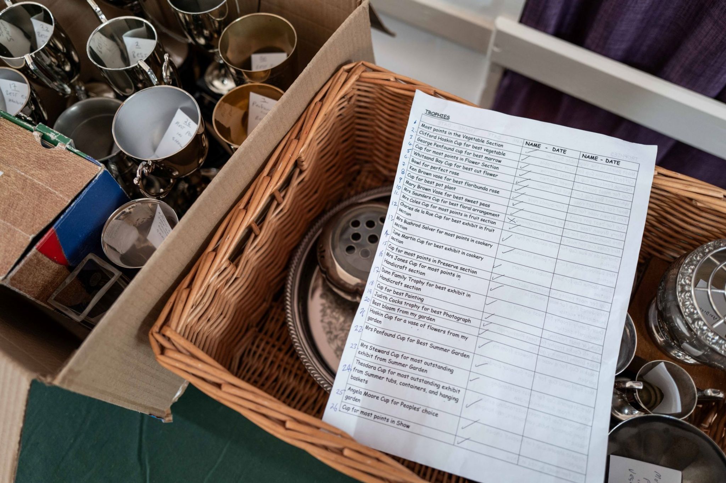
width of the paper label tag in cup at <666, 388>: 3.2 cm.
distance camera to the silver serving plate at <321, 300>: 62.4 cm.
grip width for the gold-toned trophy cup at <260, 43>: 8.5 cm.
